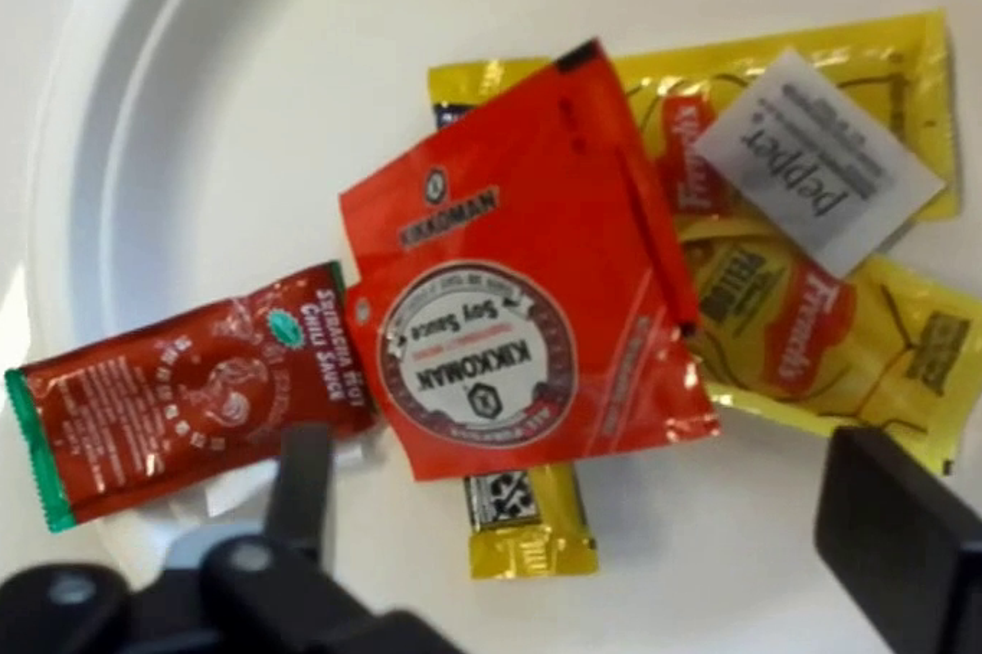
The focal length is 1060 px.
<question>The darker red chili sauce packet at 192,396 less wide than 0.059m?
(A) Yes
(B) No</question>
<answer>(A) Yes</answer>
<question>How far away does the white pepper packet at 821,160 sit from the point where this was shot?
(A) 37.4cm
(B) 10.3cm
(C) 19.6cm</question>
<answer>(C) 19.6cm</answer>
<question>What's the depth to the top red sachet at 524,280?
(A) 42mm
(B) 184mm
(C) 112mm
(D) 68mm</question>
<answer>(B) 184mm</answer>
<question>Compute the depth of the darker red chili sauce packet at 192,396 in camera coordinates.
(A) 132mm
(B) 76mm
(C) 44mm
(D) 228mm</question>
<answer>(D) 228mm</answer>
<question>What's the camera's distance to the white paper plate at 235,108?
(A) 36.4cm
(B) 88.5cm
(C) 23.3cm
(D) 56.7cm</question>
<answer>(C) 23.3cm</answer>
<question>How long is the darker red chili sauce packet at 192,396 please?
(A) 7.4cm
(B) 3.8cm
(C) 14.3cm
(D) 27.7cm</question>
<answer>(A) 7.4cm</answer>
